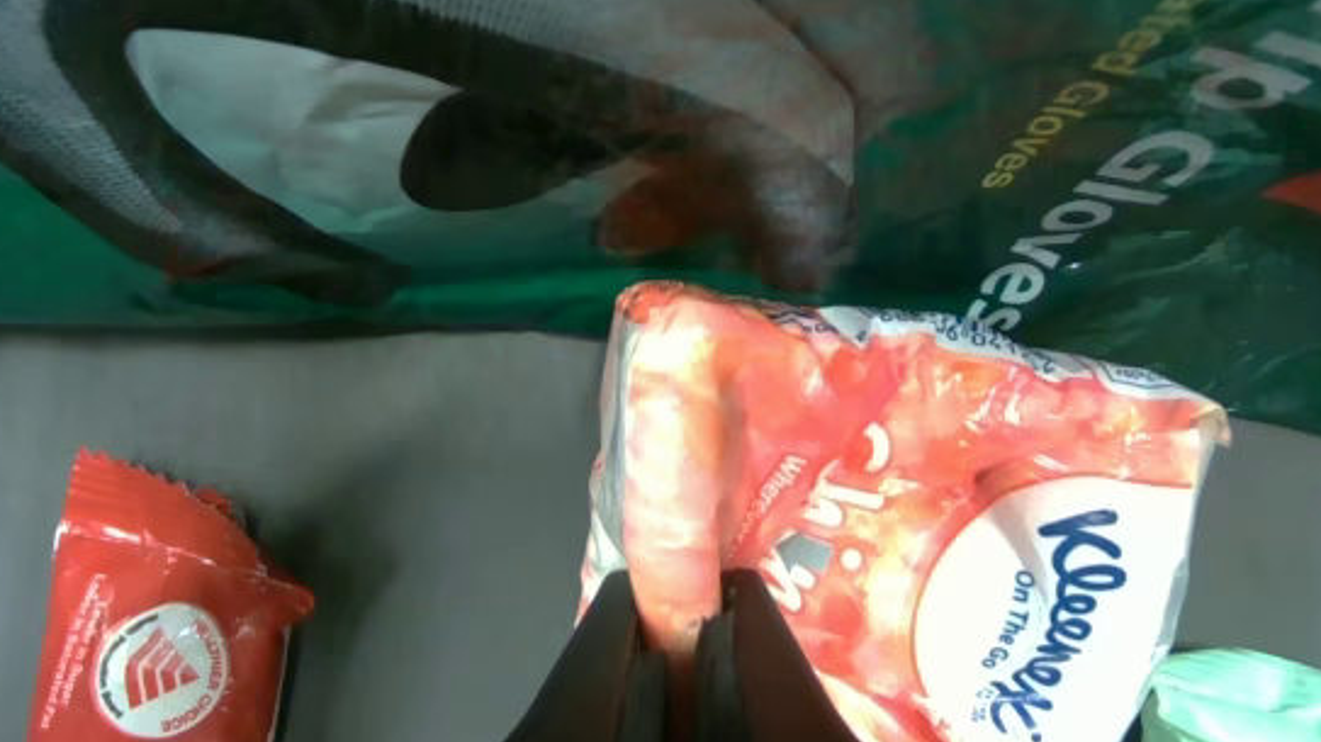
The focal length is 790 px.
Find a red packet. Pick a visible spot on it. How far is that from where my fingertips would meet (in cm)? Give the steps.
Where the fingertips would meet: pixel (678, 614), depth ~ 9.5 cm
Red packet: pixel (173, 614), depth ~ 9.0 cm
Ahead = object depth - fingertip depth = 9.0 - 9.5 = -0.5 cm
Right of the fingertips ~ -5.8 cm
Down from the fingertips ~ -0.1 cm
Straight-line distance = sqrt(ahead**2 + right**2 + down**2) = sqrt((-0.5)**2 + (-5.8)**2 + (-0.1)**2) = 5.8 cm
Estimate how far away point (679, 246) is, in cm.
8.5
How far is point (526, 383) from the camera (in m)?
0.11
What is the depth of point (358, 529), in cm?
10.6
